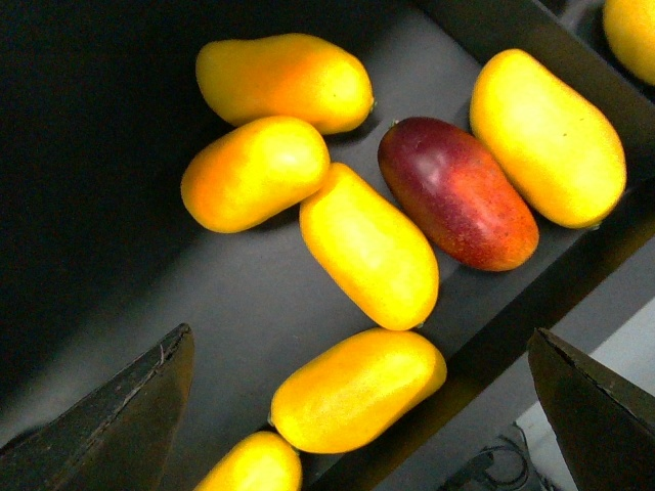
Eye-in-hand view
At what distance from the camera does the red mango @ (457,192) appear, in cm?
22.9
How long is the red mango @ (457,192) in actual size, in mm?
111
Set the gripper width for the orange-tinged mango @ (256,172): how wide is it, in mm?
56
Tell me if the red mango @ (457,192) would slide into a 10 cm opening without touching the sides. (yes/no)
yes
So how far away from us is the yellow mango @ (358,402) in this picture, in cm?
24.4
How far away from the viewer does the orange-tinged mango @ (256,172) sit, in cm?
22.7
